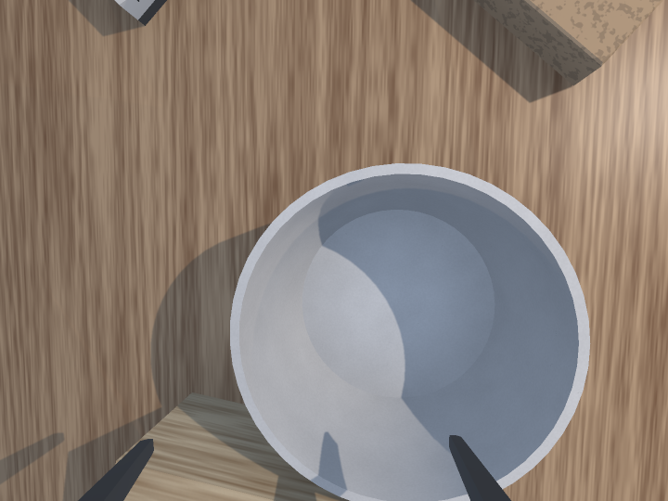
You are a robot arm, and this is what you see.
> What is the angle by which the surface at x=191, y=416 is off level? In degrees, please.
90 degrees
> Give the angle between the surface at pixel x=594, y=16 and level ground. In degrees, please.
0 degrees
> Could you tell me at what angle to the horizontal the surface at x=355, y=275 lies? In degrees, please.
0 degrees
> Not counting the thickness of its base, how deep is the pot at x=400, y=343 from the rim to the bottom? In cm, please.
6 cm
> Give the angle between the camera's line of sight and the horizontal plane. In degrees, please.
82 degrees
